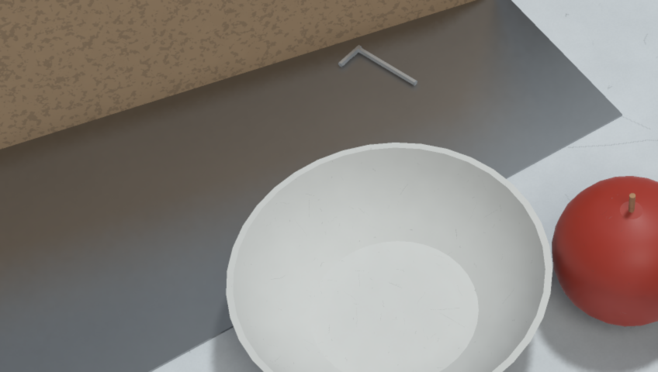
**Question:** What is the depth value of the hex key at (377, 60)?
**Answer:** 724 mm

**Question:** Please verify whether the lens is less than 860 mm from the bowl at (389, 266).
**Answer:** yep

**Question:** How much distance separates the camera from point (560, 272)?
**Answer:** 596 mm

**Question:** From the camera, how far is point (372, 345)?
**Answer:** 620 mm

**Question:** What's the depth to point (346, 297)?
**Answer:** 637 mm

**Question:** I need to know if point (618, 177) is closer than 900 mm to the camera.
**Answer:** yep

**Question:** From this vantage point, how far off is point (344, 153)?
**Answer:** 645 mm

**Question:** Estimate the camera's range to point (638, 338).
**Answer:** 612 mm

